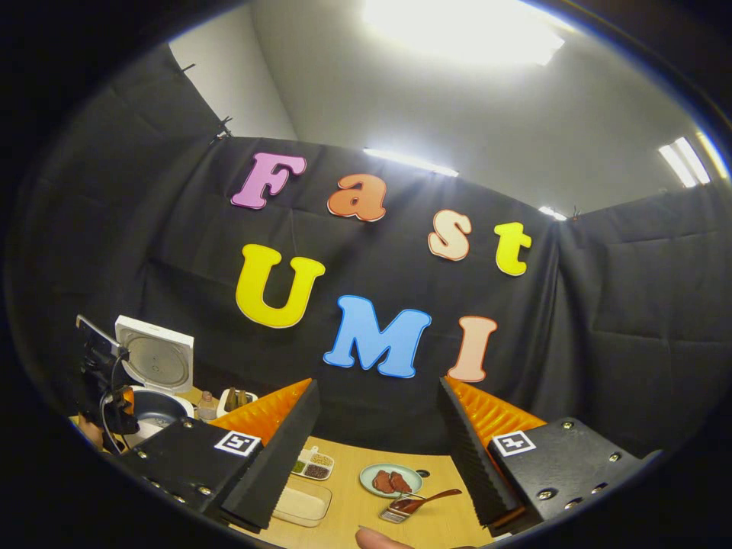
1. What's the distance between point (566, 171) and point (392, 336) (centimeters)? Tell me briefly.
About 280.2cm.
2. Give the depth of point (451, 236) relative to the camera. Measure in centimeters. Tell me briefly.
Looks like 93.1cm.
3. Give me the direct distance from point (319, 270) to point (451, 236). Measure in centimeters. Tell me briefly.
approx 53.3cm
